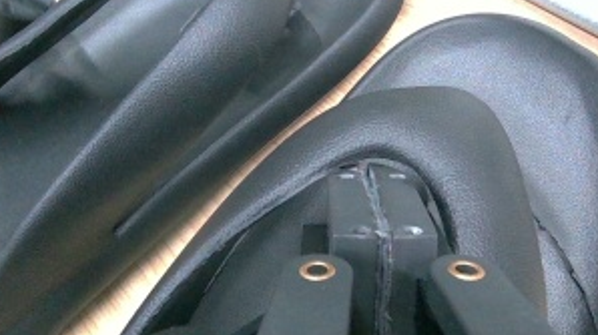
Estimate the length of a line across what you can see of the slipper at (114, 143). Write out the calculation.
Actual size ≈ 8.6 cm
Edges: (17, 35), (182, 218)
Size in the image = √((182 - 17)² + (218 - 35)²) = 246 px
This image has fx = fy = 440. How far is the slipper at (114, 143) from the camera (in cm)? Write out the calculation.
Distance = focal length · actual size / size in the image = 440 · 8.6 / 246 = 15.4 cm
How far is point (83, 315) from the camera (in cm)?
16.0
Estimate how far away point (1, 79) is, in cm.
15.8
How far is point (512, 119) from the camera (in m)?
0.142
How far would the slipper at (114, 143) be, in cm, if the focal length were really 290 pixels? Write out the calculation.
Distance = focal length · actual size / size in the image = 290 · 8.6 / 246 = 10.1 cm
